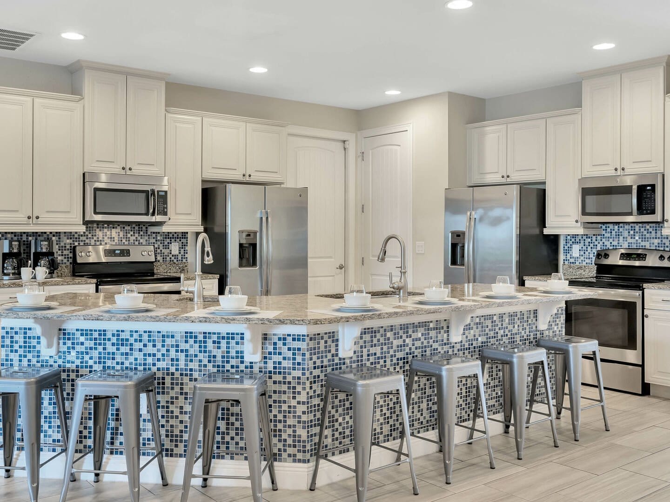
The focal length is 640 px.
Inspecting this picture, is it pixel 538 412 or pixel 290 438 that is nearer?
pixel 290 438

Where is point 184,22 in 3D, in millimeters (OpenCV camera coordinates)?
(-979, -1491, 4167)

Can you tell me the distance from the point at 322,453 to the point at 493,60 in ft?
11.3

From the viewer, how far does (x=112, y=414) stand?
10.4 ft

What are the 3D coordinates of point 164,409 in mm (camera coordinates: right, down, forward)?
(-834, 777, 3135)

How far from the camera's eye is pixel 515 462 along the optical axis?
3401 millimetres

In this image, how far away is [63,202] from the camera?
5000mm

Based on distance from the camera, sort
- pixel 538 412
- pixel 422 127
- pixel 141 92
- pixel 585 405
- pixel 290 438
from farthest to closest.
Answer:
pixel 422 127 > pixel 141 92 > pixel 585 405 > pixel 538 412 > pixel 290 438

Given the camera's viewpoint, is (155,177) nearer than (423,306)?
No

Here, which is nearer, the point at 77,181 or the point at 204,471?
the point at 204,471

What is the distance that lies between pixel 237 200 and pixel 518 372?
2993mm

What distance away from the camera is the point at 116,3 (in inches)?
151

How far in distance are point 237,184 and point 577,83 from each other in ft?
10.4

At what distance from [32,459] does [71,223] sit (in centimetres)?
261

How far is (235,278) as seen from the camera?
5.55 m

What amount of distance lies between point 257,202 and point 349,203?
173 cm

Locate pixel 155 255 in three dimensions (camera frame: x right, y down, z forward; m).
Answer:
(-1.61, 0.04, 5.73)

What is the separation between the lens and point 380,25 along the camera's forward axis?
4228 mm

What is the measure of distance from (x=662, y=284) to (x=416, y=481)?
2.86m

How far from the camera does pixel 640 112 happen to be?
5.04m

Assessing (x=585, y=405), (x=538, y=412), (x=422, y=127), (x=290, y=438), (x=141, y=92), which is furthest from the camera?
(x=422, y=127)

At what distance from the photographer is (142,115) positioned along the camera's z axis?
532 cm

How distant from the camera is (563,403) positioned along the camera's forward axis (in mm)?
4383
